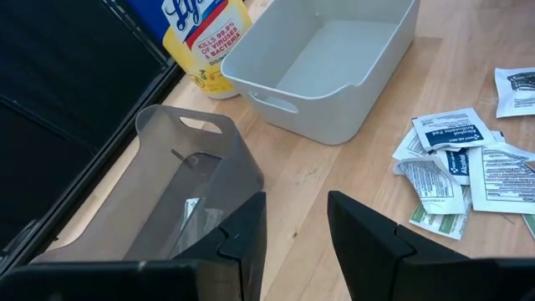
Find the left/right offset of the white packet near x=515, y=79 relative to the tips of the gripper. Right by 0.200 metres.
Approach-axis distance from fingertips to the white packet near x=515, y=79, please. 0.141 metres.
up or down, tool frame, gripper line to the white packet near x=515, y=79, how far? Up by 0.036 metres.
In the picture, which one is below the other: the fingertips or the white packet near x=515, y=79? The fingertips.
